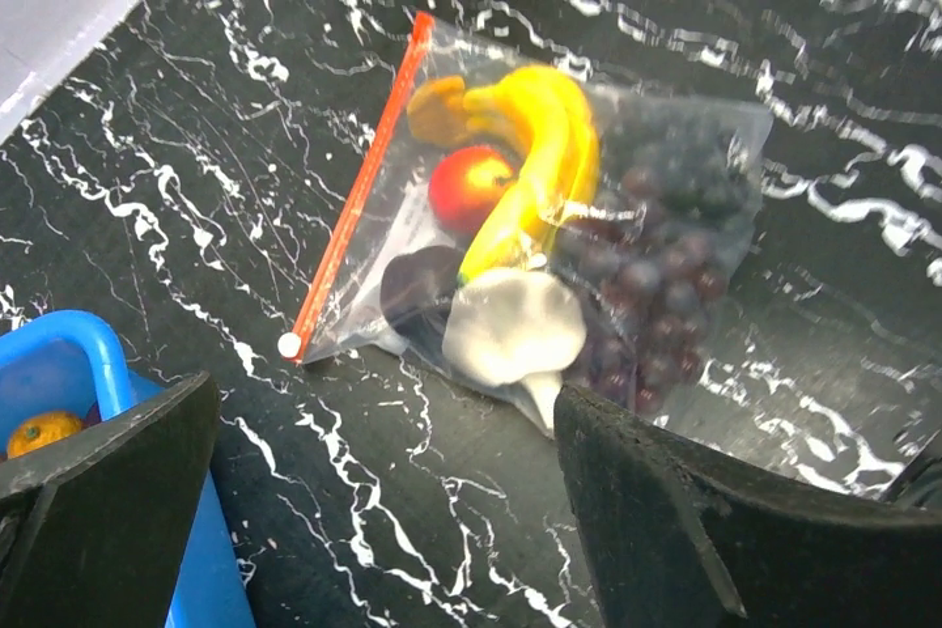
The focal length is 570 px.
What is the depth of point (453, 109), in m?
0.416
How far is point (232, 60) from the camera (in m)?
0.498
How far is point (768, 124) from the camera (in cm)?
37.1
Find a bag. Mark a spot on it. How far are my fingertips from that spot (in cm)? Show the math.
Where the fingertips would meet: pixel (382, 391), depth ≈ 14.9 cm
Bag: pixel (544, 229), depth ≈ 32.2 cm
Ahead = object depth - fingertip depth = 32.2 - 14.9 = 17.3 cm
Right of the fingertips ≈ 9.0 cm
Down from the fingertips ≈ -7.0 cm
Total distance = √(ahead² + right² + down²) = √(17.3² + 9.0² + (-7.0)²) = 20.7 cm
